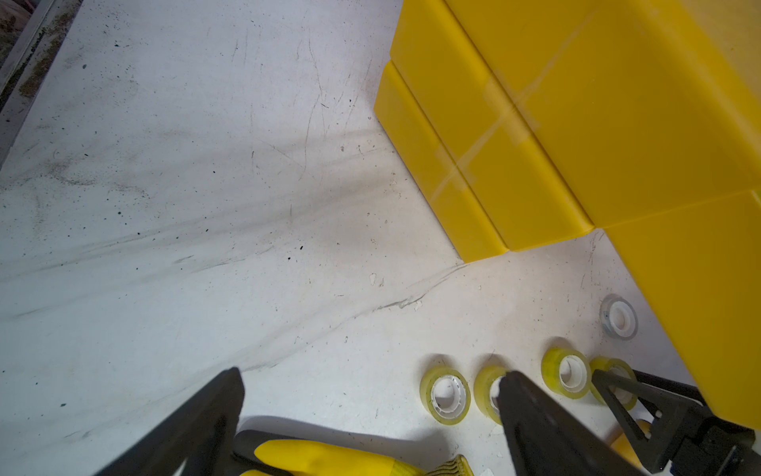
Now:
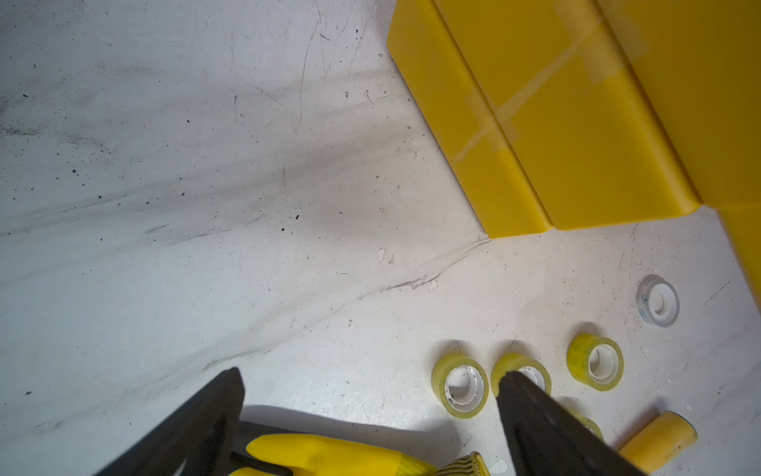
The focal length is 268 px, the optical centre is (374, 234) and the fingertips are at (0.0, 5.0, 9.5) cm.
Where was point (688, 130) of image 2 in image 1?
[574, 176]
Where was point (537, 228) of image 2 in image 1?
[497, 251]
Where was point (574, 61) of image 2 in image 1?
[500, 129]
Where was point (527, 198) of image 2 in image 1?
[487, 228]
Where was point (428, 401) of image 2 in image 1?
[417, 412]
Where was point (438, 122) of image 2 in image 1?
[417, 169]
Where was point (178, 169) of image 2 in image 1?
[204, 210]
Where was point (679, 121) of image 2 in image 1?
[568, 170]
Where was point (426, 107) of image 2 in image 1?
[407, 157]
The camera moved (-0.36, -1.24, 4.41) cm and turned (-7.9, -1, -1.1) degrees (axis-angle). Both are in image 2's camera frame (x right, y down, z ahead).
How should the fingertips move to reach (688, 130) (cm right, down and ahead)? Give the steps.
Match in image 1: (574, 176)
Lens distortion: small
Without the rotation = (574, 176) rotated by (7.9, 1, 1.1) degrees = (591, 139)
Shift in x = 591 − 688 = -97 px
Pixels from centre = 591 − 374 = 217 px
Depth = (focal length × move right − pixels from centre × move ahead) / shift = (268 × (-0.36) − 217 × 4.41) / (-97) = (-96.48 − 956.97) / (-97) = -1053.45 / (-97) = 10.9 cm
Right of the camera ≈ 12.8 cm
Down from the camera ≈ -3.9 cm
Offset = (right, down, depth) − fingertips = (12.8, -3.9, 10.9) − (0.0, 5.0, 9.5) = (12.8, -8.9, 1.4) cm
Between the fingers? no
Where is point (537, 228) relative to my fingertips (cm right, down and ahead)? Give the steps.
Match in image 1: (497, 251)
Lens distortion: small
Without the rotation = (497, 251) rotated by (7.9, 1, 1.1) degrees = (503, 216)
Shift in x = 503 − 537 = -34 px
Pixels from centre = 503 − 374 = 129 px
Depth = (focal length × move right − pixels from centre × move ahead) / shift = (268 × (-0.36) − 129 × 4.41) / (-34) = (-96.48 − 568.89) / (-34) = -665.37 / (-34) = 19.6 cm
Right of the camera = (x − centre x) × depth / focal length = (537 − 374) × 19.6 / 268 = 11.9 cm
Down from the camera = (y − centre y) × depth / focal length = (228 − 234) × 19.6 / 268 = -0.4 cm
Offset = (right, down, depth) − fingertips = (11.9, -0.4, 19.6) − (0.0, 5.0, 9.5) = (11.9, -5.4, 10.1) cm
Between the fingers? no
